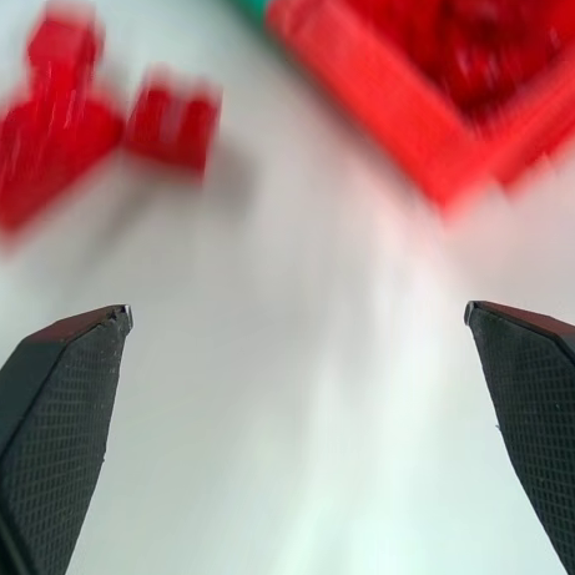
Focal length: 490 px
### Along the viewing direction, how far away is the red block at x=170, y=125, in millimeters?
185 millimeters.

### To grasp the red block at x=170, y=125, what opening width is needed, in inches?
1.2 inches.

